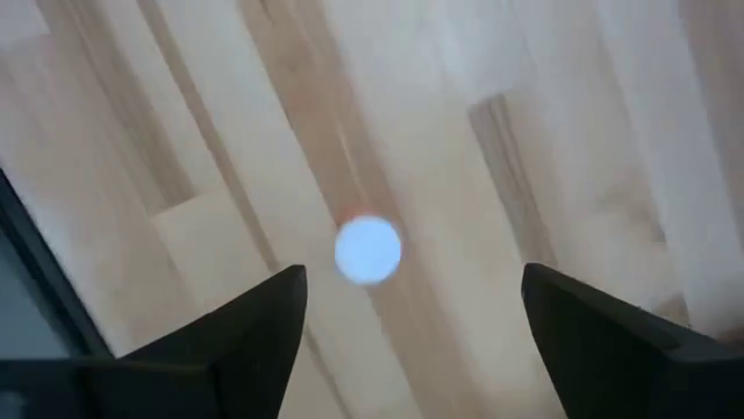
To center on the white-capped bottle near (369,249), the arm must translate left.
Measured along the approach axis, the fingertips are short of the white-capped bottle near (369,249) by 0.038m.
